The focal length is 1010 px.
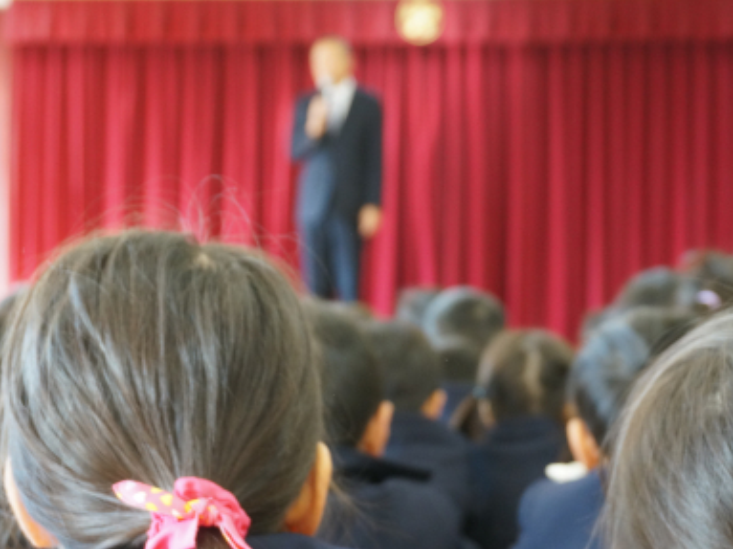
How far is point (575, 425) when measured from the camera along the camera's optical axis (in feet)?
4.67

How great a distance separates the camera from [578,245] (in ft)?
17.6

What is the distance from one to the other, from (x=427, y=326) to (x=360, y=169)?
1.87 m

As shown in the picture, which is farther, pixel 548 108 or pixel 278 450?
pixel 548 108

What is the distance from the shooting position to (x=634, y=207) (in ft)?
17.4

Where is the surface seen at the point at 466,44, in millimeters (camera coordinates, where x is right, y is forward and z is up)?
(524, 5336, 1205)

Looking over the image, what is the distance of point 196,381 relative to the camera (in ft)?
2.47

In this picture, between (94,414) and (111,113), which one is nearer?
(94,414)

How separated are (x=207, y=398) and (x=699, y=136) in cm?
491

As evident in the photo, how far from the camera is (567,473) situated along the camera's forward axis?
59.1 inches

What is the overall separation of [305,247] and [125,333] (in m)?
3.89

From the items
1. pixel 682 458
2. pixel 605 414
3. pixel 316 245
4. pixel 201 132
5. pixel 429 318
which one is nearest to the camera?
pixel 682 458

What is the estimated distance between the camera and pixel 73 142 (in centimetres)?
561

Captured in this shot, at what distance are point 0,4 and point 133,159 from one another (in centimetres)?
110

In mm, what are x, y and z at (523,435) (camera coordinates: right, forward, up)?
(276, 1759, -283)

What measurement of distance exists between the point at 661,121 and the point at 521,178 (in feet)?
2.58

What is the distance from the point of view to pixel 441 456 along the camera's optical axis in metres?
1.63

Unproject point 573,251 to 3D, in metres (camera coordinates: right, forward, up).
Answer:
(1.11, 5.37, 0.12)

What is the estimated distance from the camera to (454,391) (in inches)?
85.3

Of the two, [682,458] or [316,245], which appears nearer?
[682,458]

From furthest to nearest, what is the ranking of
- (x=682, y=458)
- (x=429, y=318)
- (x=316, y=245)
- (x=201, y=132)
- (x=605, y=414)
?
(x=201, y=132), (x=316, y=245), (x=429, y=318), (x=605, y=414), (x=682, y=458)

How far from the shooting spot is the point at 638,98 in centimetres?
527

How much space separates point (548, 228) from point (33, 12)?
2925mm
